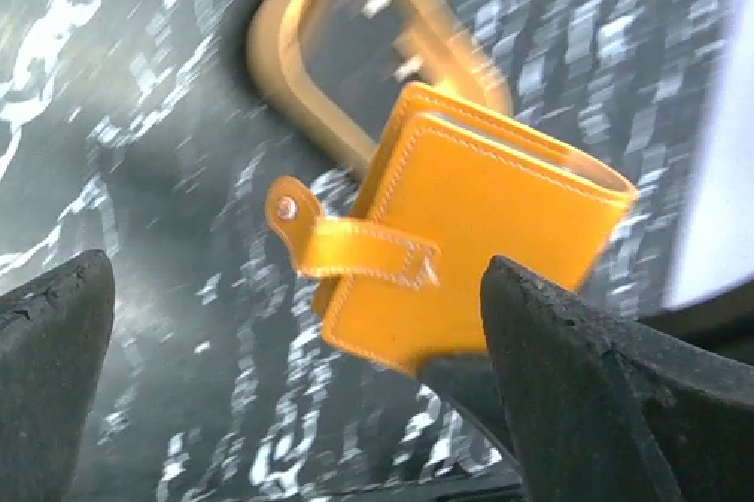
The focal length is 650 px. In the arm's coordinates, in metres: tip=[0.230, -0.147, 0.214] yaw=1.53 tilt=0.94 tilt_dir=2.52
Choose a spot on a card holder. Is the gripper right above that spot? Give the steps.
Card holder: at (477, 191)
Going straight down, the gripper lands at: (46, 181)
Error right in the picture ≈ 0.082 m
Error up in the picture ≈ 0.009 m
Picture right, in the arm's axes = (cos(yaw), sin(yaw)) = (cos(1.53), sin(1.53)) = (0.041, 0.999)
Picture up, in the arm's axes = (-sin(yaw), cos(yaw)) = (-0.999, 0.041)
Move = error right * picture right + error up * picture up = 0.082 * (0.041, 0.999) + 0.009 * (-0.999, 0.041) = (-0.006, 0.082) m
New position = tip + move = (0.230, -0.147) + (-0.006, 0.082) = (0.224, -0.065) m
Distance to move = sqrt((-0.006)^2 + 0.082^2) = 0.082 m
Lined up (within 0.02 m)? 0.082 >= 0.02, so no
